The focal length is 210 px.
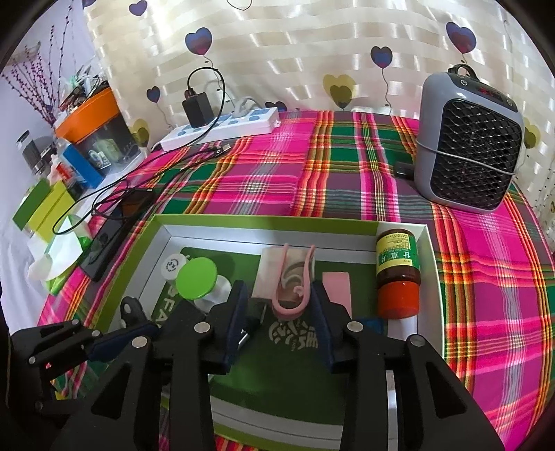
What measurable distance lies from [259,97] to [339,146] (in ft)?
0.763

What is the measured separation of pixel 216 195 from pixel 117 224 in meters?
0.163

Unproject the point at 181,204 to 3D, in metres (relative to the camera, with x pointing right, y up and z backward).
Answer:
(-0.117, 0.035, -0.246)

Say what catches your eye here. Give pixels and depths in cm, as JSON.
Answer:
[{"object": "pink U-shaped clip", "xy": [290, 313], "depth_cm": 11.6}, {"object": "red cap", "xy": [399, 300], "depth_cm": 10.4}]

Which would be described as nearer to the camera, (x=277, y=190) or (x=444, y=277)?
(x=444, y=277)

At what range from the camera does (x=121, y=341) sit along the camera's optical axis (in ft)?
0.318

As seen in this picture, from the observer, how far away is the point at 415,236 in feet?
0.423

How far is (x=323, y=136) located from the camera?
0.296 metres

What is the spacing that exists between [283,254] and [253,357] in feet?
0.243

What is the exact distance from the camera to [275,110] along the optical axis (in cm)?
34.6

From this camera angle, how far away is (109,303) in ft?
0.436

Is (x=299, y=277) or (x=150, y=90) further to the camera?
(x=150, y=90)

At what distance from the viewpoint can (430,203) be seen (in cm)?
17.0

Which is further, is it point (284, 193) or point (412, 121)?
point (412, 121)

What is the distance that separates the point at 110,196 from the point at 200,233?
0.306m

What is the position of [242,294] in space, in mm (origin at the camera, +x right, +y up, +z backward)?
(-17, -32, -106)

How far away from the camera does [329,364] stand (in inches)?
2.56

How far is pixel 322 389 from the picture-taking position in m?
0.102
